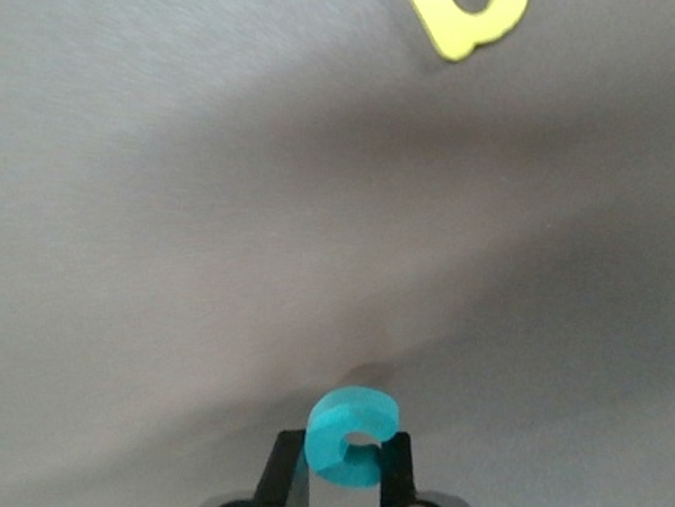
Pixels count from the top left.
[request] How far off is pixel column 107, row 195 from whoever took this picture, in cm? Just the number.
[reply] 16
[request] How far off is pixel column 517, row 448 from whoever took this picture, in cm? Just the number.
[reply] 17
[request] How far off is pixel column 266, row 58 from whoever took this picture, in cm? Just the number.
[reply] 14
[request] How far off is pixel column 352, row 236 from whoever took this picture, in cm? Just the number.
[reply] 16
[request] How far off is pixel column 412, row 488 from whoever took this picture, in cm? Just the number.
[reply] 13
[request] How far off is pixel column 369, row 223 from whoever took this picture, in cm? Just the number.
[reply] 15
